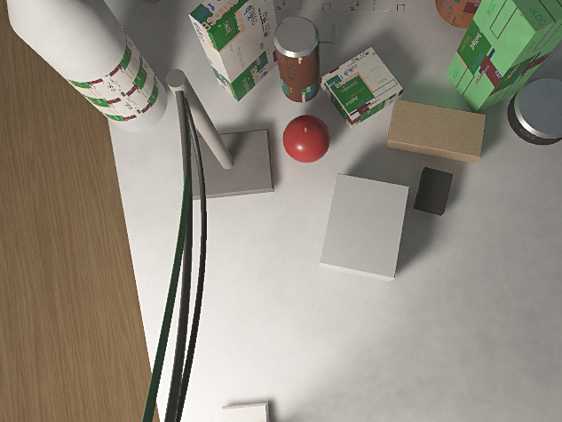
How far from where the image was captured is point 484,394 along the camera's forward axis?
606 mm

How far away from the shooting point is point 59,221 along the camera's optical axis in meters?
1.446

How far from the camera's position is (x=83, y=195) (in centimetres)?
145.6

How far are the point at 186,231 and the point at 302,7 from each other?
454 millimetres

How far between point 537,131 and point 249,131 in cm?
37.3

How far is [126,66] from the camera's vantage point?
22.73 inches

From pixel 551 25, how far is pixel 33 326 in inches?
54.76

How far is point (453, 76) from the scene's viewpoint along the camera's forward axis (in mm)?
678

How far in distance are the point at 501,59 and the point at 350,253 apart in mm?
277

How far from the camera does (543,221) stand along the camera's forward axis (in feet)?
2.102

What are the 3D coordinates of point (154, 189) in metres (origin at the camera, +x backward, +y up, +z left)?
(-0.692, 0.029, 0.171)

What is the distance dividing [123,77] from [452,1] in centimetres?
43.5

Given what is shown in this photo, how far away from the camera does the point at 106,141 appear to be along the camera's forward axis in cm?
148.5

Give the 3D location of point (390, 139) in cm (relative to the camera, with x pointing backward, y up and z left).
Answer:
(-65.3, 9.3, -14.2)

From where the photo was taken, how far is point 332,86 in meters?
0.673

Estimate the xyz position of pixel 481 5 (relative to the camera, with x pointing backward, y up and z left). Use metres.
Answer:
(-0.536, 0.222, -0.218)

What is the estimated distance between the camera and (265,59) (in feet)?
2.222
